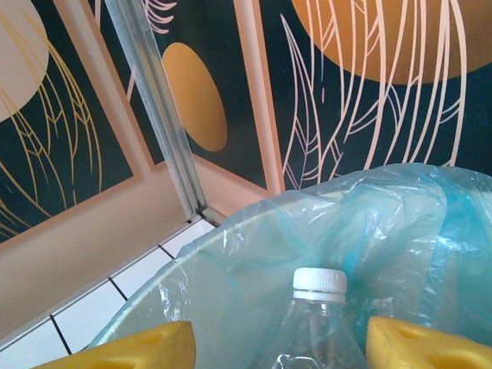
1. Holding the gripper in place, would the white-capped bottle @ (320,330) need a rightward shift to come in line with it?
no
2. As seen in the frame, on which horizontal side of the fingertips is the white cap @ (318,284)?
right
